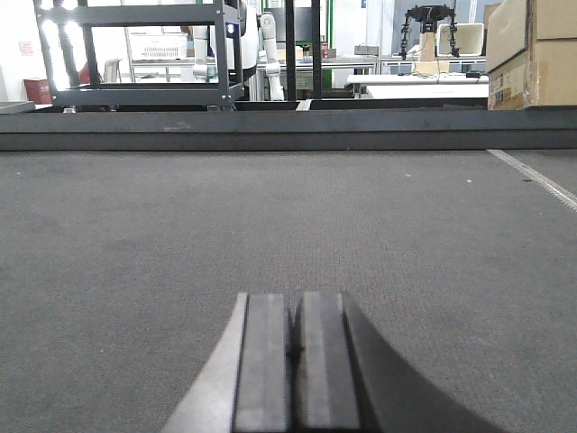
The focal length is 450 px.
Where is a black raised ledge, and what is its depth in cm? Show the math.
Location: (289, 139)
Edge pixels: (288, 111), (288, 151)
Size in the image = 151 - 111 = 40 px
Actual size ≈ 8.0 cm
Depth = focal length · actual size / size in the image = 450 · 8.0 / 40 = 90.0 cm
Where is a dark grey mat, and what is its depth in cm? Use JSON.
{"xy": [135, 235], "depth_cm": 54.0}
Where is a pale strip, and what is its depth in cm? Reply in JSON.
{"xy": [541, 179], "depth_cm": 70.0}
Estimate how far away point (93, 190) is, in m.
0.707
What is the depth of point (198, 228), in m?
0.556
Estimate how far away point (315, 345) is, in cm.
9.0
